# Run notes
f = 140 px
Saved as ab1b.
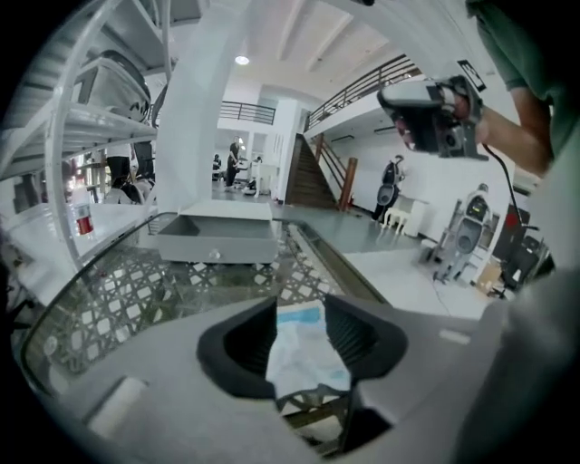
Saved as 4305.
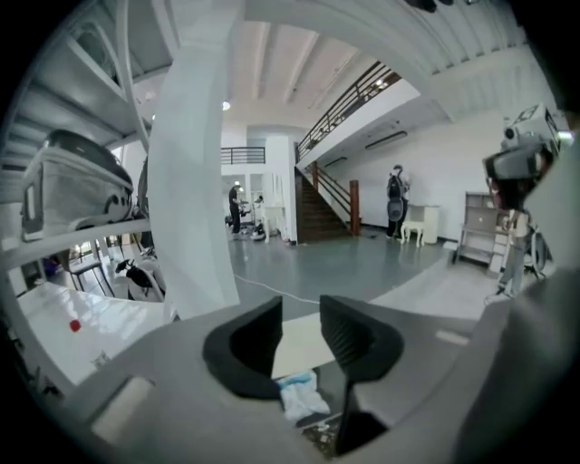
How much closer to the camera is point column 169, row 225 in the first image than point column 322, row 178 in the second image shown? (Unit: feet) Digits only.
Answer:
12.9
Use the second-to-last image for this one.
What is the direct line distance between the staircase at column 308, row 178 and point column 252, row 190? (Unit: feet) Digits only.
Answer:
4.9
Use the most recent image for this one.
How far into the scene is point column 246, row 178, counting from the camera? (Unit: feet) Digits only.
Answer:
17.1
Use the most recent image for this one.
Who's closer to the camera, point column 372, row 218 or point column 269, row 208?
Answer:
point column 269, row 208
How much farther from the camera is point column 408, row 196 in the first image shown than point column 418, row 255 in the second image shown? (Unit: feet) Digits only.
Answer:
2.4
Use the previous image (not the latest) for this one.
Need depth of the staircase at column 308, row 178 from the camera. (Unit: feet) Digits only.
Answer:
11.3
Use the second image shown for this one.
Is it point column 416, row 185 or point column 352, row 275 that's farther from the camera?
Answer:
point column 416, row 185
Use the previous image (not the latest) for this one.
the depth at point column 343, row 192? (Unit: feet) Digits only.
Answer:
10.0
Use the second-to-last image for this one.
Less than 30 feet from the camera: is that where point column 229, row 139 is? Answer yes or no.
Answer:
yes
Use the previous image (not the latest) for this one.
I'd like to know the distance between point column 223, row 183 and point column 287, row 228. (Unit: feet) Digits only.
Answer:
15.6
